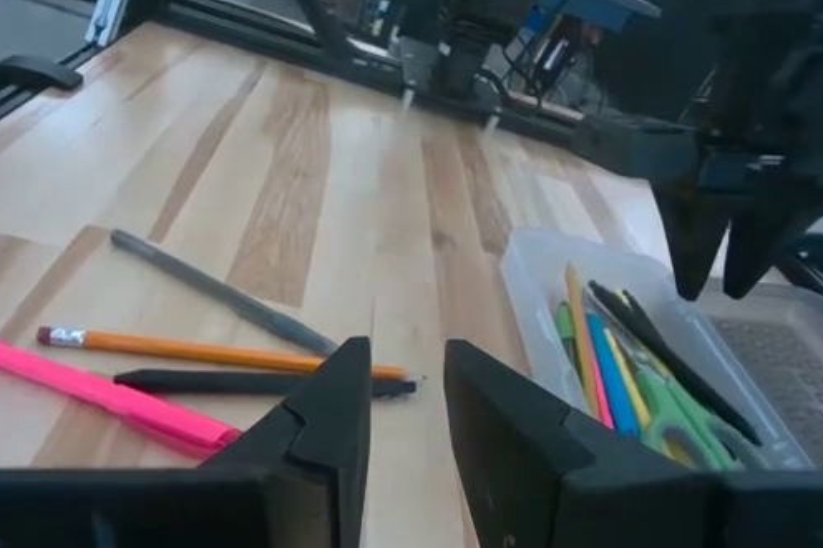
To point right at the pink pen at (188, 430), I need to shift 8 cm left and 9 cm down.
The separation between the fingertips and the grey pen at (274, 321) measures 19 cm.
The TCP must translate sideways to align with the orange pencil at (52, 336), by 15 cm left.
Ignoring sideways offset, the pink pen at (188, 430) is ahead of the fingertips along the gripper's axis by 9 cm.
Counting only the direction the gripper points, the orange pencil at (52, 336) is ahead of the jaw tips by 12 cm.
